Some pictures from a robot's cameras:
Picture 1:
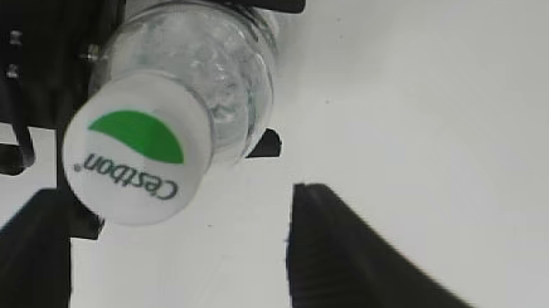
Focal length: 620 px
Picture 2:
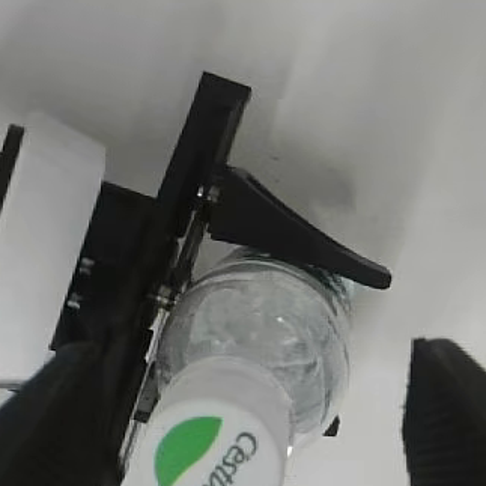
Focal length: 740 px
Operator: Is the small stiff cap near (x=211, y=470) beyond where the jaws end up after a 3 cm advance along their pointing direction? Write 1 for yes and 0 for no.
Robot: 0
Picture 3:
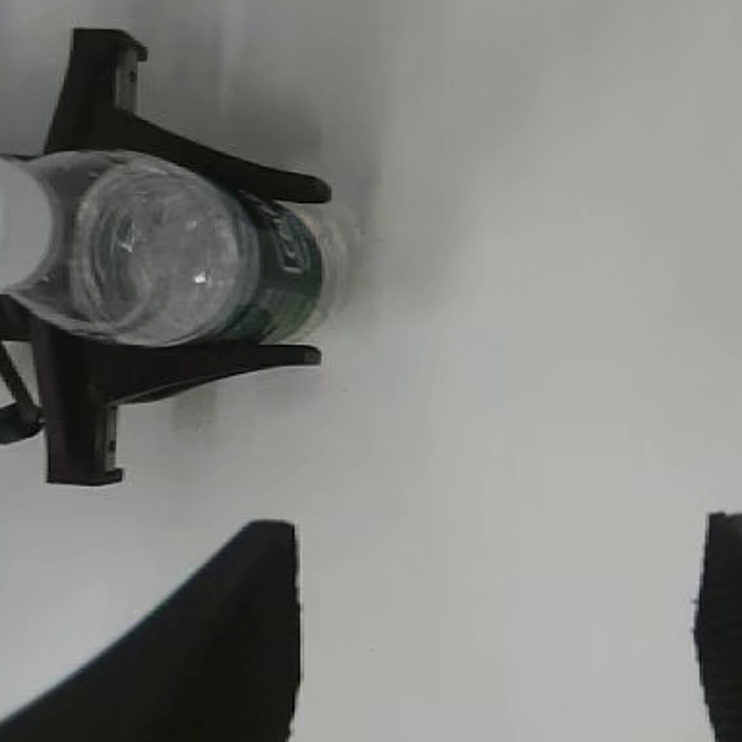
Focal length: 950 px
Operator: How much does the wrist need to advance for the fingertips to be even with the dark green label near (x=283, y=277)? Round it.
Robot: 18 cm
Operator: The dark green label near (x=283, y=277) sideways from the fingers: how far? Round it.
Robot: Left 6 cm
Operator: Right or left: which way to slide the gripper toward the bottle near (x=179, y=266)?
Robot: Left
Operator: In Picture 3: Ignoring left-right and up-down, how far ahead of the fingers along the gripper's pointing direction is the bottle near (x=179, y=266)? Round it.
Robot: 14 cm
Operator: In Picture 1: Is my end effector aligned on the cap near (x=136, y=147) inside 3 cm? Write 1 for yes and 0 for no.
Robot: 1
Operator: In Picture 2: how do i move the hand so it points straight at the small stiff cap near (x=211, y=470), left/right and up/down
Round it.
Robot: Left 1 cm; down 3 cm
